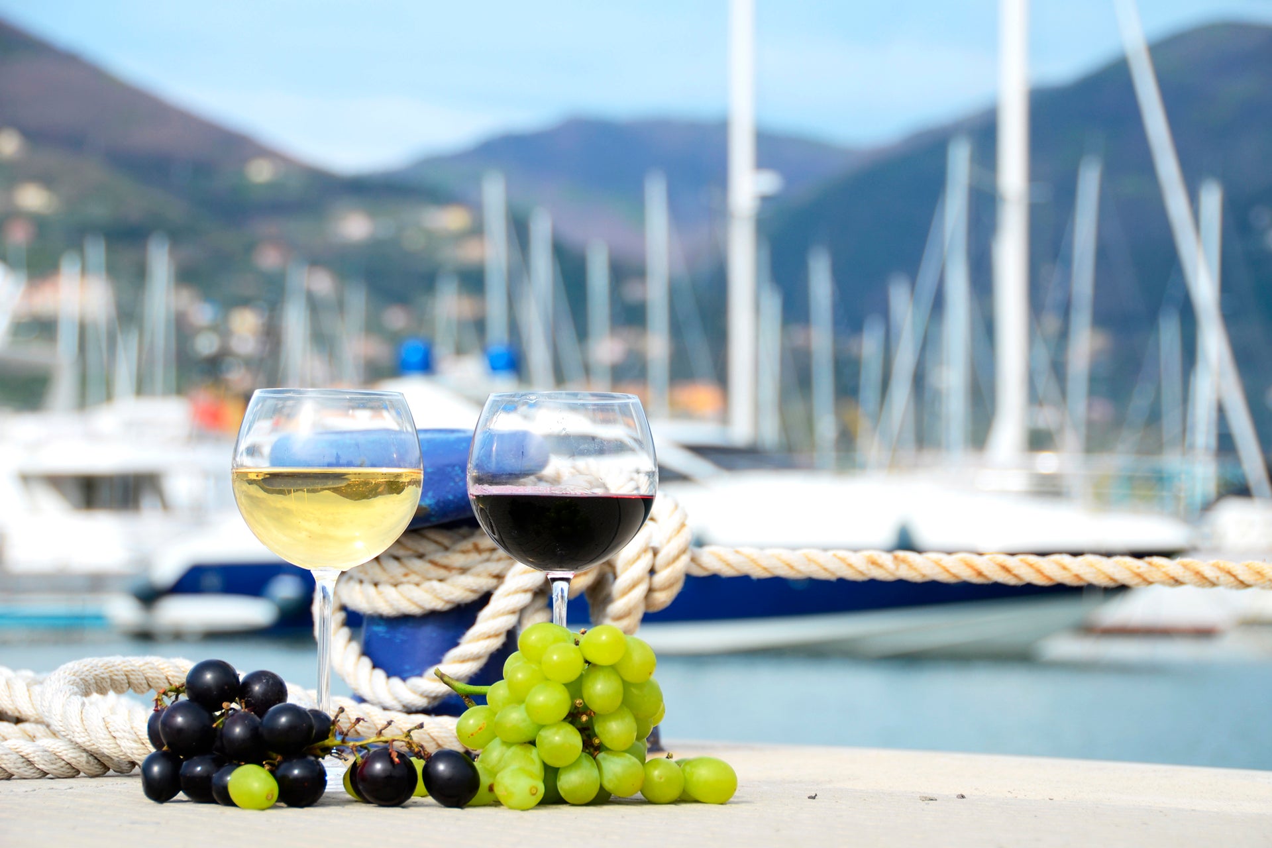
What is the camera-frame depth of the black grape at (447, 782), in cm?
150.8
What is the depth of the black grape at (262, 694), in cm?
155.7
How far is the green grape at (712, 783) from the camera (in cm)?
153.1
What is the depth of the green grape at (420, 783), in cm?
154.7
